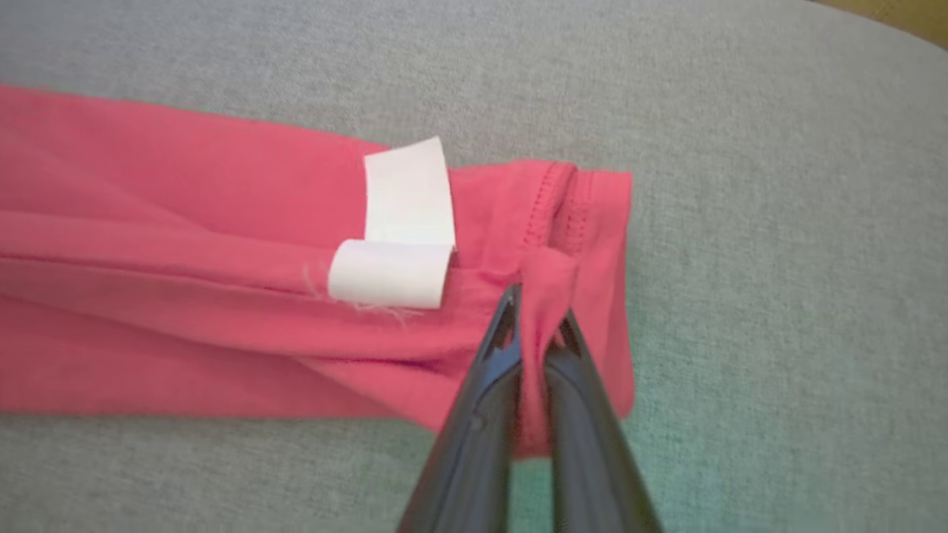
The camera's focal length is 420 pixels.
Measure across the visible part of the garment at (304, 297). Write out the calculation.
Real size ≈ 9.6 cm
Endpoints: (295, 417), (318, 132)
Size in pixels = √((318 − 295)² + (417 − 132)²) = 286 px
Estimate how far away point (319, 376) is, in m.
0.124
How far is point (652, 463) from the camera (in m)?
0.131
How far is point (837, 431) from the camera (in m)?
0.141
